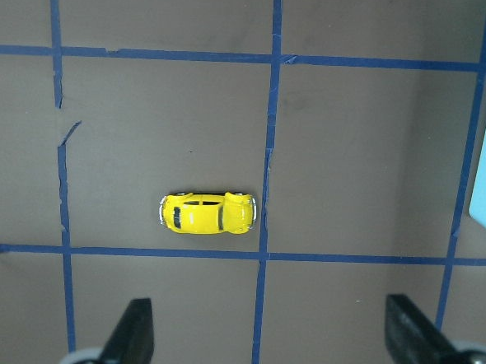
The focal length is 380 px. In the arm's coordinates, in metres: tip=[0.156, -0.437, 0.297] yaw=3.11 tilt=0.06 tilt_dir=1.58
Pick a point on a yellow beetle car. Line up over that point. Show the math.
Yellow beetle car: at (206, 213)
Where the gripper would land: (248, 177)
Gap right in the picture ≈ -0.048 m
Gap up in the picture ≈ -0.035 m
Picture right, in the arm's axes = (cos(yaw), sin(yaw)) = (cos(3.11), sin(3.11)) = (-1.000, 0.032)
Picture up, in the arm's axes = (-sin(yaw), cos(yaw)) = (-0.032, -1.000)
Move = gap right * picture right + gap up * picture up = -0.048 * (-1.000, 0.032) + (-0.035) * (-0.032, -1.000) = (0.049, 0.033) m
Goal = tip + move = (0.156, -0.437) + (0.049, 0.033) = (0.205, -0.404) m
Length of the move = sqrt(0.049^2 + 0.033^2) = 0.059 m
Lined up already (within 0.02 m)? 0.059 >= 0.02, so no
